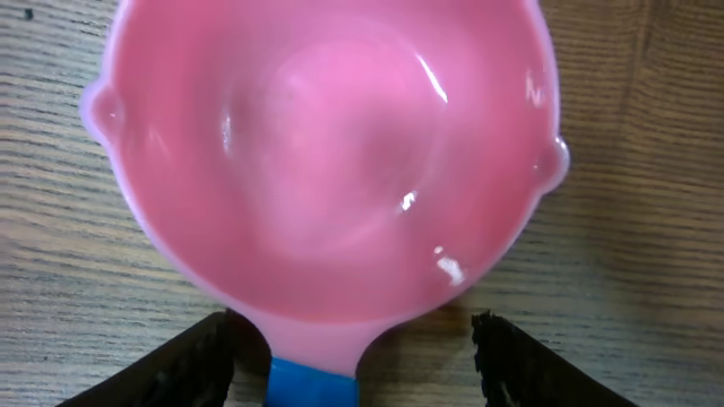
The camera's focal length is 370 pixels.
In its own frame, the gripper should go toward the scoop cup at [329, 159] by 7 mm left and 43 mm up.
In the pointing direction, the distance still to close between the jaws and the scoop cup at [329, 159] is 14 mm.
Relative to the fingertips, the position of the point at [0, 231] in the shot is higher.
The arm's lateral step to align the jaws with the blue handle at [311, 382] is 9 mm left.
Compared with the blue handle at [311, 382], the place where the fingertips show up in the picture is higher.
